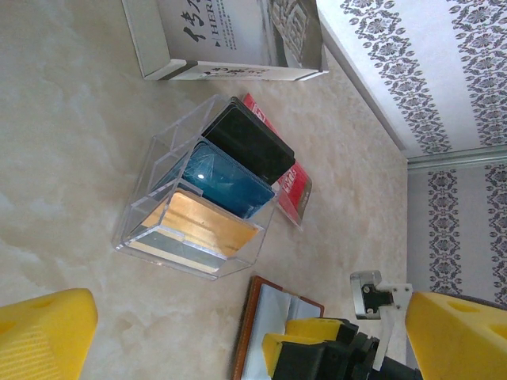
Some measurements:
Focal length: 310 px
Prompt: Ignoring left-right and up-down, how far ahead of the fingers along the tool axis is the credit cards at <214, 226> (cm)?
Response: 13.4

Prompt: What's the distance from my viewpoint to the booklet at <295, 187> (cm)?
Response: 39.5

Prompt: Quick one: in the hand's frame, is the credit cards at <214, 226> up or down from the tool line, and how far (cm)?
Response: down: 5.6

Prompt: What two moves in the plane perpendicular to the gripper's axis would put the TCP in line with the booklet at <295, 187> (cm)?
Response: right: 5.6, down: 9.5

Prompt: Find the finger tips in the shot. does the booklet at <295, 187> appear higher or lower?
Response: higher

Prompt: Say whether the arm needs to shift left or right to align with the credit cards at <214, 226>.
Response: left

